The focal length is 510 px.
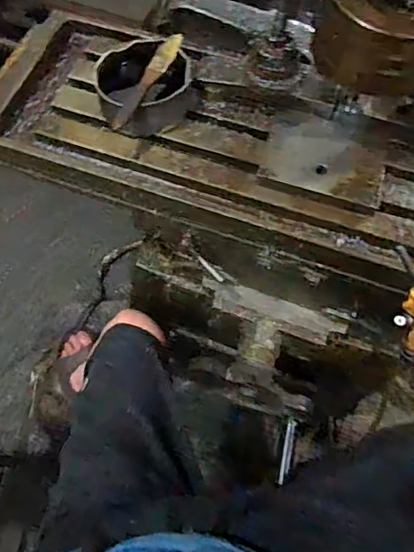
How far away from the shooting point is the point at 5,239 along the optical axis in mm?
1449

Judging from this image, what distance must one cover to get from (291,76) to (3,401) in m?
1.094

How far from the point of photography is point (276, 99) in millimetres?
588

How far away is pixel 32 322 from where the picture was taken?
1349 mm

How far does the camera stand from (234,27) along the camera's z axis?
0.656m

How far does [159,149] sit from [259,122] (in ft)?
0.423

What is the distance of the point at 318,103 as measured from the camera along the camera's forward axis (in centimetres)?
57.7

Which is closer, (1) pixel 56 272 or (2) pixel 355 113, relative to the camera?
(2) pixel 355 113

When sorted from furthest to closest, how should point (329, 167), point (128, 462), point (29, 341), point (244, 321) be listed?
point (29, 341), point (244, 321), point (128, 462), point (329, 167)

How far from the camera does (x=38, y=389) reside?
44.04 inches

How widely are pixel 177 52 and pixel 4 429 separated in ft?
3.505

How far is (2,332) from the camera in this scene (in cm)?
135.3

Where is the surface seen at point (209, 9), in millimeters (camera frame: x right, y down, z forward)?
(6, -362, 654)

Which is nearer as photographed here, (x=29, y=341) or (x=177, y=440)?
(x=177, y=440)

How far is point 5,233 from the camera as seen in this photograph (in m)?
1.447

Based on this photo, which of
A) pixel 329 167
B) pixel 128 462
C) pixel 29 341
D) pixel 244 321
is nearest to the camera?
pixel 329 167

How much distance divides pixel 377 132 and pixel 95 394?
47.1cm

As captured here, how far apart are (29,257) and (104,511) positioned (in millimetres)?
960

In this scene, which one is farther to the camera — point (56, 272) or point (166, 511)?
point (56, 272)

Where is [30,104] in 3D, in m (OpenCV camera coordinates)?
(-0.230, -0.222, 0.621)

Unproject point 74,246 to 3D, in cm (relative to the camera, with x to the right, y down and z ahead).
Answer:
(-38.2, -8.6, 144.3)

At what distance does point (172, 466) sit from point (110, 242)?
916 mm

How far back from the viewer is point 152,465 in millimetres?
653
